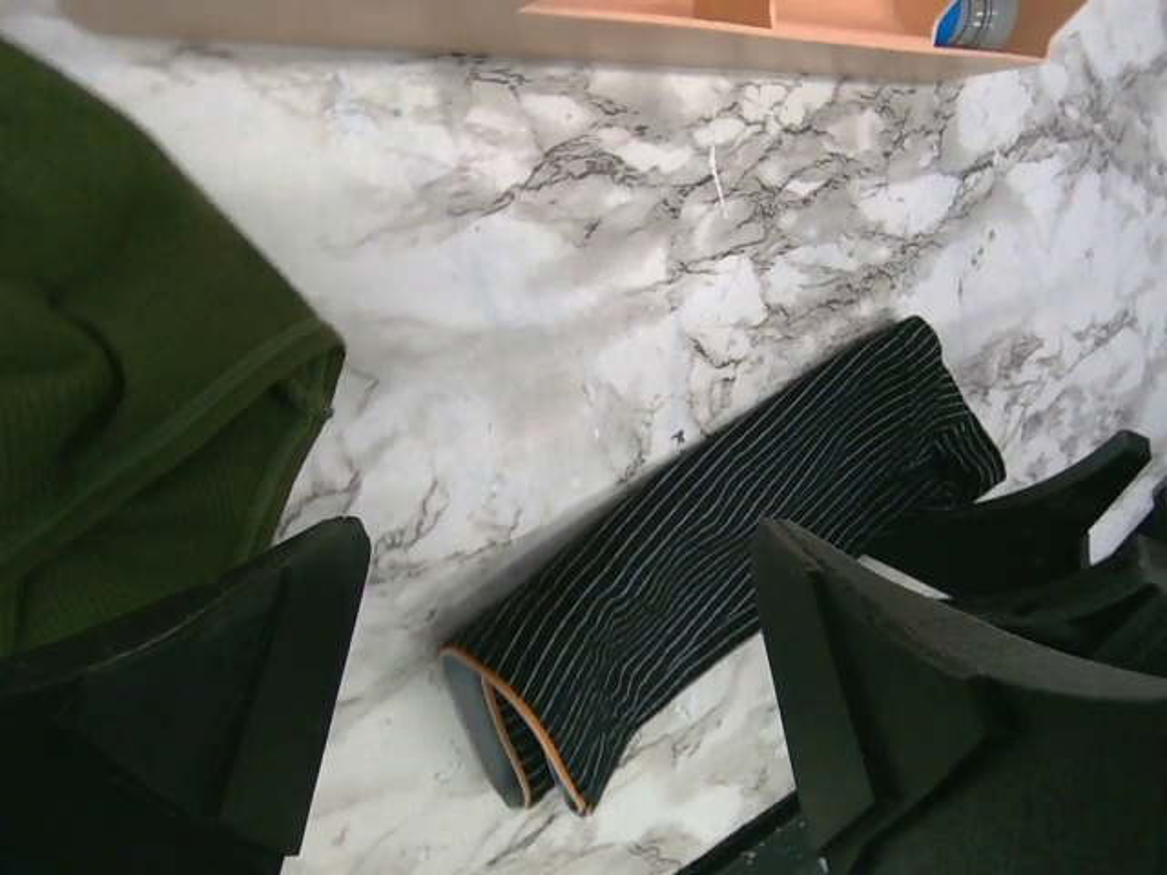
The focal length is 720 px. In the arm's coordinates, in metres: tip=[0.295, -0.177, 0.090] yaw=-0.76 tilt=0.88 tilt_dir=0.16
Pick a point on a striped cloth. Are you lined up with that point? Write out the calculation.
Striped cloth: pixel (872, 442)
Spot straight below the gripper: (414, 466)
Error right in the image ≈ 0.203 m
Error up in the image ≈ -0.015 m (measured in the arm's xy plane; from this camera angle, the point appears above the landing spot)
Image right, in the arm's axes = (cos(yaw), sin(yaw)) = (cos(-0.76), sin(-0.76)) = (0.725, -0.689)
Image up, in the arm's axes = (-sin(yaw), cos(yaw)) = (0.689, 0.725)
Move = error right × image right + error up × image up = 0.203 × (0.725, -0.689) + (-0.015) × (0.689, 0.725) = (0.137, -0.151) m
New position = tip + move = (0.295, -0.177) + (0.137, -0.151) = (0.432, -0.328) m
Distance to move = √(0.137² + (-0.151)²) = 0.204 m
Lined up (within 0.02 m)? 0.204 ≥ 0.02, so no
